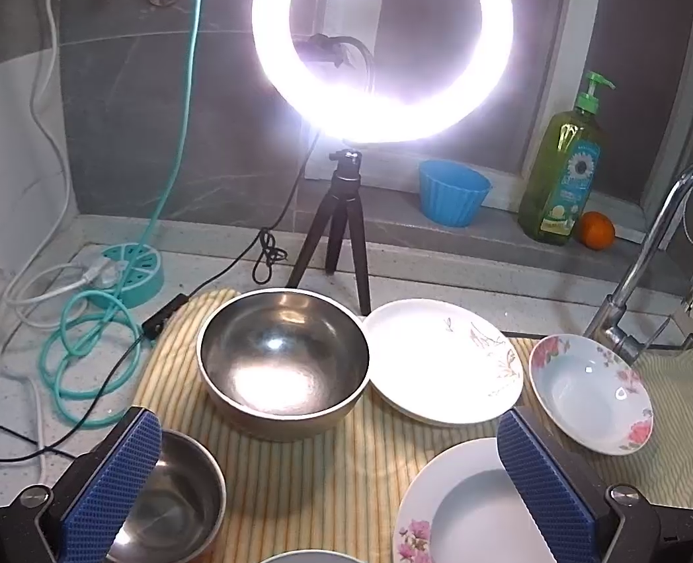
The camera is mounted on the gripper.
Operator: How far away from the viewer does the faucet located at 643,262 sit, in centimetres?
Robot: The camera is 41.8 cm from the faucet located at 643,262.
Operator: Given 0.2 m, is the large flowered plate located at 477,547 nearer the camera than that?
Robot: No
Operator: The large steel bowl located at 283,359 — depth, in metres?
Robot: Its depth is about 0.368 m.
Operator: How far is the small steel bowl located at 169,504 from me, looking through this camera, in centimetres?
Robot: It's 24.9 cm away.
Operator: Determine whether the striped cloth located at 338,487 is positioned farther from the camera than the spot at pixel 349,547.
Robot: Yes
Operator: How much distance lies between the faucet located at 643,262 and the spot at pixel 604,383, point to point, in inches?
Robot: Just about 6.4 in.
